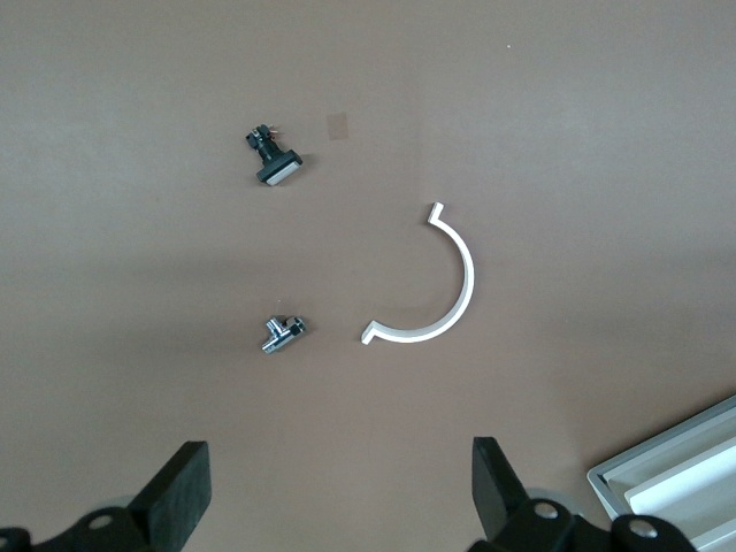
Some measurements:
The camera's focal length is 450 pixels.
How much further along its pointing direction must the tool tip go to reach the level of the white curved strip, in cm? Return JSON.
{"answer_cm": 39.1}

Which direction and how far sideways to align the fingertips with the white curved strip, in cm? Return JSON. Positive means right.
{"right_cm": 1.6}

